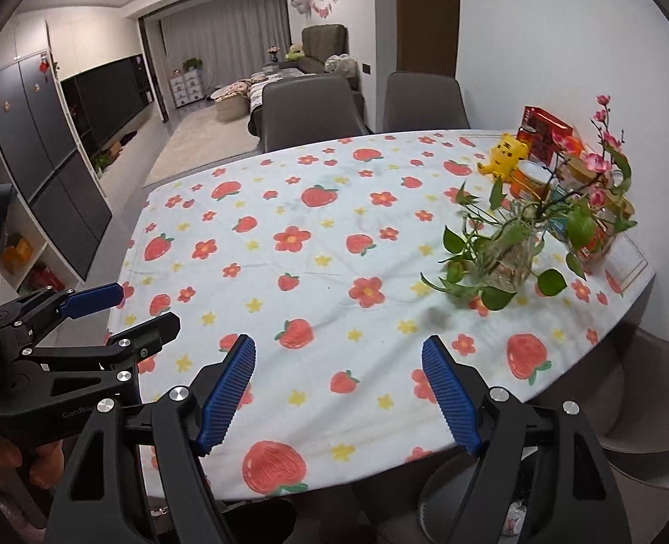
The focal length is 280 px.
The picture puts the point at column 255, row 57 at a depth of 166.3 inches.
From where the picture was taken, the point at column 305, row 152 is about 28.4 inches away.
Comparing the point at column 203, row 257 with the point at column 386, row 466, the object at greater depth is the point at column 203, row 257.
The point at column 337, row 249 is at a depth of 18.7 inches.
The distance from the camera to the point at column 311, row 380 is 13.1 inches.
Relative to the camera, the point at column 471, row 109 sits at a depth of 41.7 inches.
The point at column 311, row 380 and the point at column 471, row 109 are 54.3 inches apart.
